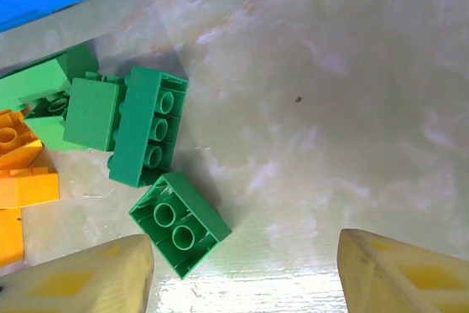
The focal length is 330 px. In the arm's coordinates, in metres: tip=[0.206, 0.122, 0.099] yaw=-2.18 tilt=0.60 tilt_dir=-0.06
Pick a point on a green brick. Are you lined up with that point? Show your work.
Green brick: pixel (49, 76)
Spot straight below the gripper: (300, 197)
Error right in the image ≈ -0.141 m
Error up in the image ≈ 0.072 m
Image right, in the arm's axes = (cos(yaw), sin(yaw)) = (cos(-2.18), sin(-2.18)) = (-0.572, -0.820)
Image up, in the arm's axes = (-sin(yaw), cos(yaw)) = (0.820, -0.572)
Move = error right * image right + error up * image up = -0.141 * (-0.572, -0.820) + 0.072 * (0.820, -0.572) = (0.140, 0.074) m
Goal = tip + move = (0.206, 0.122) + (0.140, 0.074) = (0.346, 0.196) m
Length of the move = sqrt(0.140^2 + 0.074^2) = 0.158 m
Lined up (within 0.02 m)? 0.158 >= 0.02, so no
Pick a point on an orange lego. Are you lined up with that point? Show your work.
Orange lego: pixel (30, 186)
Spot straight below the gripper: (300, 197)
Error right in the image ≈ -0.169 m
Error up in the image ≈ 0.006 m
Image right, in the arm's axes = (cos(yaw), sin(yaw)) = (cos(-2.18), sin(-2.18)) = (-0.572, -0.820)
Image up, in the arm's axes = (-sin(yaw), cos(yaw)) = (0.820, -0.572)
Move = error right * image right + error up * image up = -0.169 * (-0.572, -0.820) + 0.006 * (0.820, -0.572) = (0.102, 0.135) m
Goal = tip + move = (0.206, 0.122) + (0.102, 0.135) = (0.308, 0.257) m
Length of the move = sqrt(0.102^2 + 0.135^2) = 0.169 m
Lined up (within 0.02 m)? 0.169 >= 0.02, so no
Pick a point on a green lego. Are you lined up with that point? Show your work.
Green lego: pixel (179, 220)
Spot straight below the gripper: (300, 197)
Error right in the image ≈ -0.064 m
Error up in the image ≈ -0.012 m
Image right, in the arm's axes = (cos(yaw), sin(yaw)) = (cos(-2.18), sin(-2.18)) = (-0.572, -0.820)
Image up, in the arm's axes = (-sin(yaw), cos(yaw)) = (0.820, -0.572)
Move = error right * image right + error up * image up = -0.064 * (-0.572, -0.820) + (-0.012) * (0.820, -0.572) = (0.027, 0.059) m
Goal = tip + move = (0.206, 0.122) + (0.027, 0.059) = (0.233, 0.181) m
Length of the move = sqrt(0.027^2 + 0.059^2) = 0.065 m
Lined up (within 0.02 m)? 0.065 >= 0.02, so no
